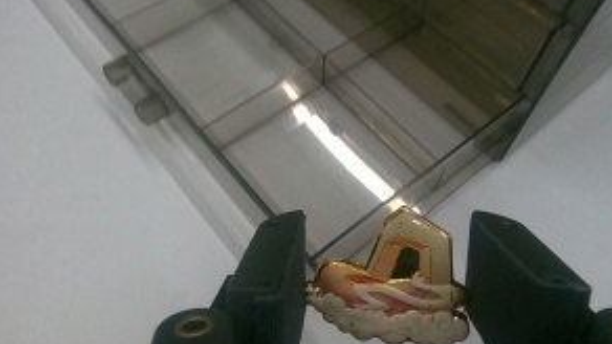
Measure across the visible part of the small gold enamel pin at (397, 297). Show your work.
Actual size ≈ 2.4 cm
Endpoints: (351, 333), (452, 257)
Size in pixels = √((452 − 351)² + (333 − 257)²) = 126 px
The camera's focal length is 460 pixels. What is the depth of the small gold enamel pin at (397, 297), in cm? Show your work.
Depth = focal length × actual size / size in pixels = 460 × 2.4 / 126 = 8.8 cm
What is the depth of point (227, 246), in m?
0.174
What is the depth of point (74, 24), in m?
0.222
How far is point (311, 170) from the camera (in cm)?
19.2
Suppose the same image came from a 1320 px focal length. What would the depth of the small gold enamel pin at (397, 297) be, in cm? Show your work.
Depth = focal length × actual size / size in pixels = 1320 × 2.4 / 126 = 25.1 cm
